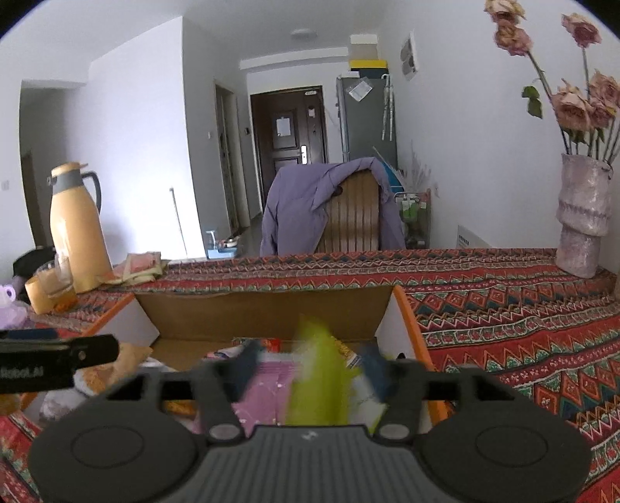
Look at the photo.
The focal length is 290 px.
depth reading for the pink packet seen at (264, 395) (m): 0.169
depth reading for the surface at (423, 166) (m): 1.880
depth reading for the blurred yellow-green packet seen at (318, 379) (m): 0.108
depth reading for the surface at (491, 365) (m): 0.252
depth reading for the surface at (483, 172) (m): 1.020
